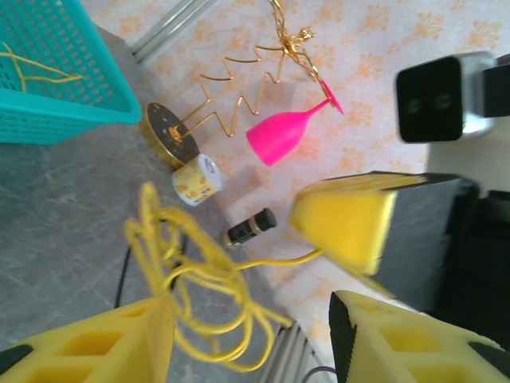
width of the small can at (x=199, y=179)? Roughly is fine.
9 centimetres.
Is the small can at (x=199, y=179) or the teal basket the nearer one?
The teal basket.
